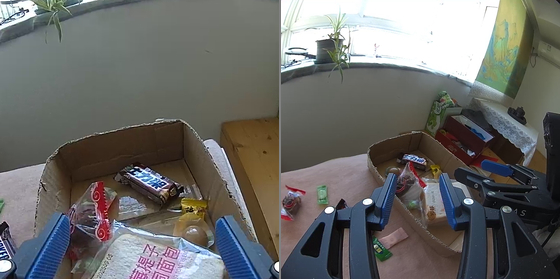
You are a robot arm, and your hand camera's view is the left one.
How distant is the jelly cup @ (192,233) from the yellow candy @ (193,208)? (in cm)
3.4 cm.
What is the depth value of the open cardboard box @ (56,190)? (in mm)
268 mm.
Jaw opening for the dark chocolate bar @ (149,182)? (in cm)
3.0 cm.
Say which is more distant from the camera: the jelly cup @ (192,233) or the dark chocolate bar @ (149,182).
The dark chocolate bar.
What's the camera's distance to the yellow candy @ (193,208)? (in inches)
9.8 in.
